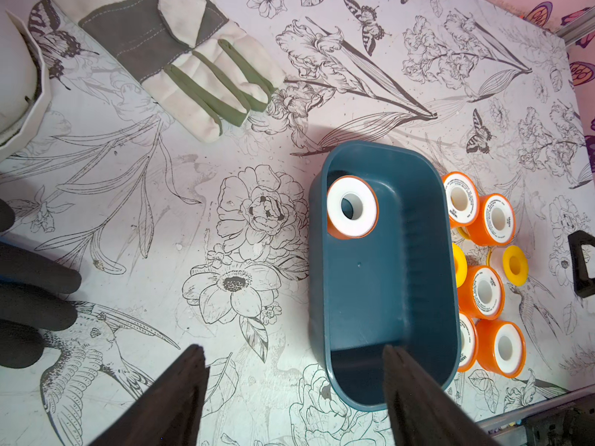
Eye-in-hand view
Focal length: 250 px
Measured along the camera's axes, the move that sends the orange white-faced spool @ (493, 229) to where the orange sealing tape spool @ (500, 349) is comes to 1.1 inches right, 6.5 inches down and 0.8 inches forward.
the labelled spool @ (351, 194) is the destination; in depth from the camera, the black glove goes farther
For the orange sealing tape spool @ (500, 349) to get to the black glove, it must be dragged across the image to the left.
Decreasing the gripper's distance from the labelled spool @ (351, 194) requires a lateral move to the right.
Along the image's vertical axis, the black glove is displaced from the orange sealing tape spool @ (500, 349) in this direction: up.
Vertical direction of the orange sealing tape spool @ (500, 349) from the labelled spool @ (351, 194) in the frame: down
